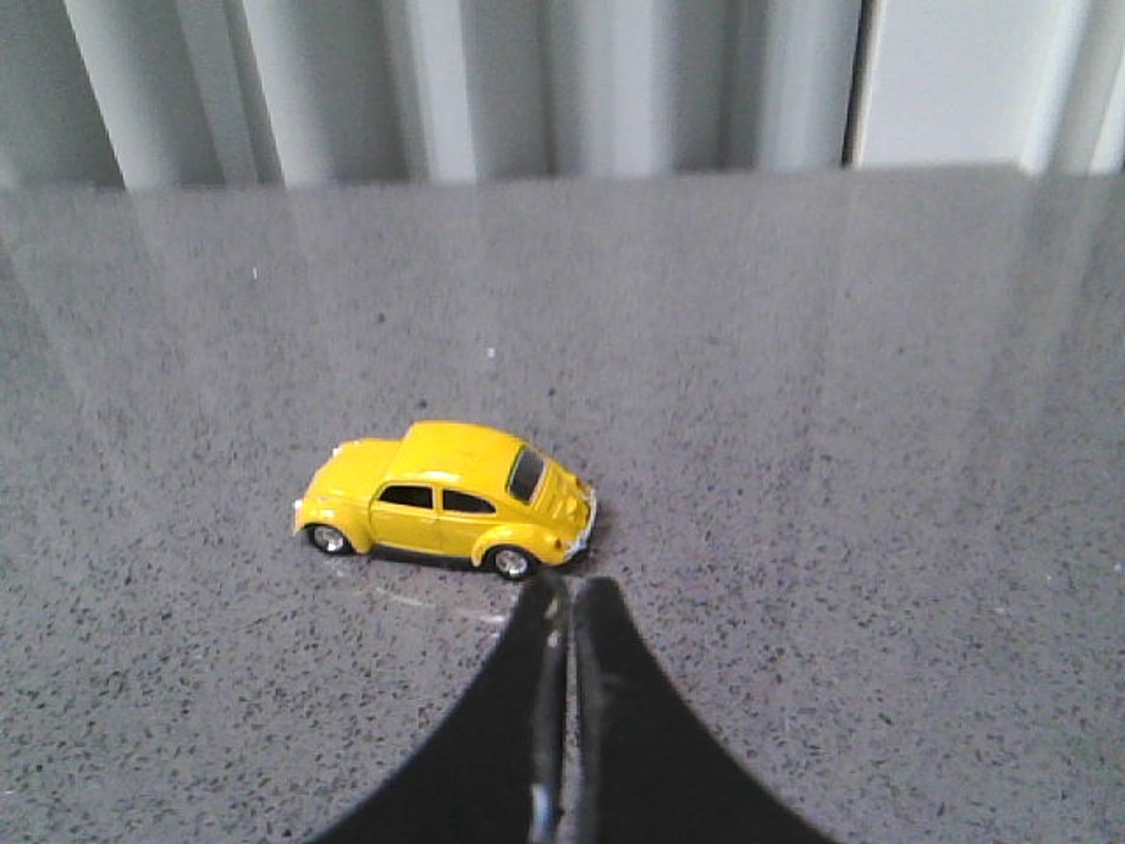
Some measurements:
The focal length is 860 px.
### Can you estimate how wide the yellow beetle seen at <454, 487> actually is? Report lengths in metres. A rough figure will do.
0.05

